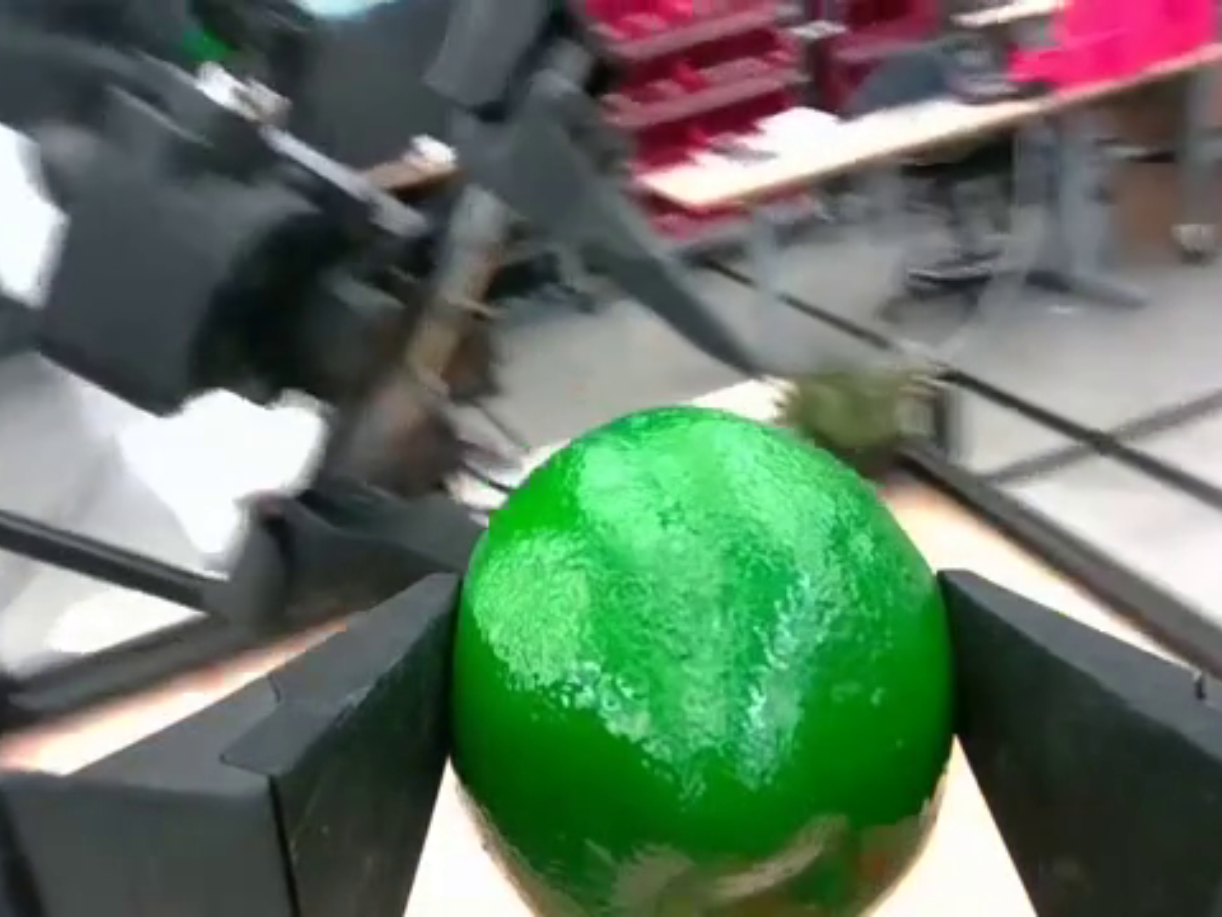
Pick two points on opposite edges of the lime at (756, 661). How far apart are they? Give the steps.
True size ≈ 5.4 cm
Endpoints: (454, 661), (950, 661)
Size in the image = 950 - 454 = 496 px
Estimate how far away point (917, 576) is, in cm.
9.2
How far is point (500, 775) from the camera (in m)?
0.084
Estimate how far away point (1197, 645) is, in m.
0.397
